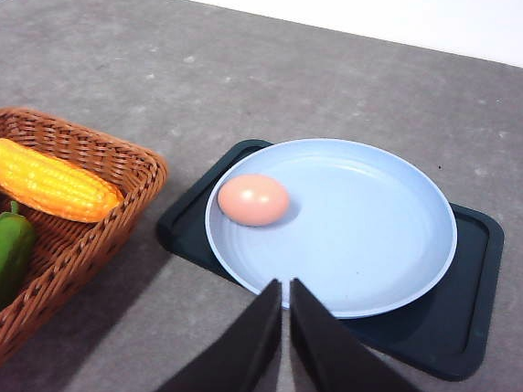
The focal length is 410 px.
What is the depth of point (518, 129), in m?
0.489
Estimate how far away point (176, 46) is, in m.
0.628
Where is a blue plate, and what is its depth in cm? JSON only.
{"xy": [368, 229], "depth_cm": 35.2}
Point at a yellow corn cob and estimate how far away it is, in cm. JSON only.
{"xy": [47, 182], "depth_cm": 32.1}
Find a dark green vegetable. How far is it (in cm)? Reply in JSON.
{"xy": [3, 247], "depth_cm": 28.6}
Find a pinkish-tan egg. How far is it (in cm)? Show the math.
Pixel: (252, 199)
Edges: (217, 200), (289, 200)
Size in the image = 289 - 217 = 72 px
Physical size ≈ 5.9 cm
Distance from the camera = focal length * physical size / size in the image = 410 * 5.9 / 72 = 33.6 cm
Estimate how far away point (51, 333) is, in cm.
28.6
